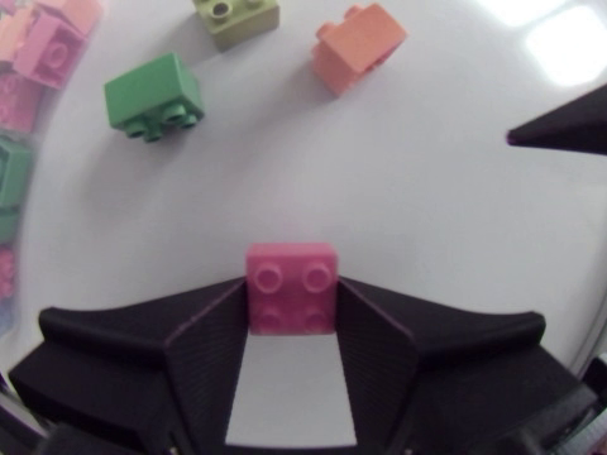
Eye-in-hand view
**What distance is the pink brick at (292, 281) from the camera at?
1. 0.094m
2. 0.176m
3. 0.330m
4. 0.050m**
1

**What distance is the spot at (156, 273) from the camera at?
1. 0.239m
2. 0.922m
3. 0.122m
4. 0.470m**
3

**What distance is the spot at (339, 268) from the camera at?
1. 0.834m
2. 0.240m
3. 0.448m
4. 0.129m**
4

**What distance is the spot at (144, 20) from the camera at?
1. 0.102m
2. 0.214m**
1

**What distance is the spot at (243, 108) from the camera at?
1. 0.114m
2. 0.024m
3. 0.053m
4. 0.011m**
1

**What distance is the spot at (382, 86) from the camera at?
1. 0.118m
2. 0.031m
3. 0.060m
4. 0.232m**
1

